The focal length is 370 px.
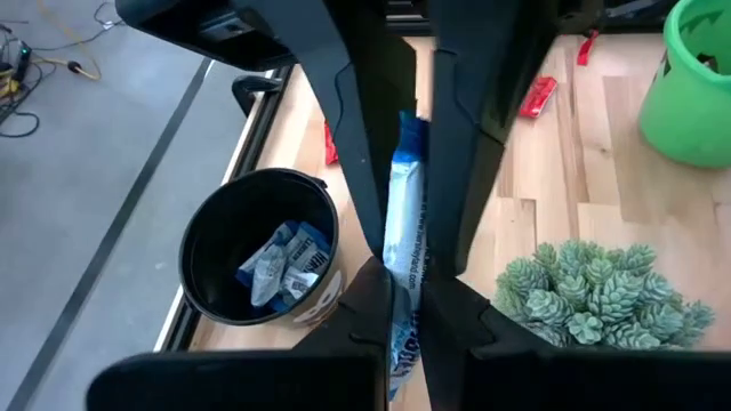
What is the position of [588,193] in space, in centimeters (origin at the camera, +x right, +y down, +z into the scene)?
(24.8, -1.8, 41.5)

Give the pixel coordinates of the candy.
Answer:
[398,341]

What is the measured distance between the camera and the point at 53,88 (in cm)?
208.2

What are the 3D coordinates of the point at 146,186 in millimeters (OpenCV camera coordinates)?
(-991, -100, 1640)

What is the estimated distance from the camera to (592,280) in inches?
9.93

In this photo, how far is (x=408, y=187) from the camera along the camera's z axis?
0.09 meters

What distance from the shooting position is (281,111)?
0.55m

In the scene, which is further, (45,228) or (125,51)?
(125,51)

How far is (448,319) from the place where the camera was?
0.07 meters

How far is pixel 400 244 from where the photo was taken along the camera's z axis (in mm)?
94

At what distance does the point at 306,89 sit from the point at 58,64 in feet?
8.17

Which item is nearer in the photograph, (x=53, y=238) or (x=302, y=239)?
(x=302, y=239)

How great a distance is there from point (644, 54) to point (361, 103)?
1.896 feet

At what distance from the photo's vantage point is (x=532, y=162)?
0.45 metres

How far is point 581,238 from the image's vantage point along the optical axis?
0.39 metres

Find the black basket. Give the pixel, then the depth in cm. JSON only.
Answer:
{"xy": [217, 233], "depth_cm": 37.1}

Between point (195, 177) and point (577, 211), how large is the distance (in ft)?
5.14

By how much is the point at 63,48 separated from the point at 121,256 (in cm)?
165.3

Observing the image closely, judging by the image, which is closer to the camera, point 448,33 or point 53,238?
point 448,33
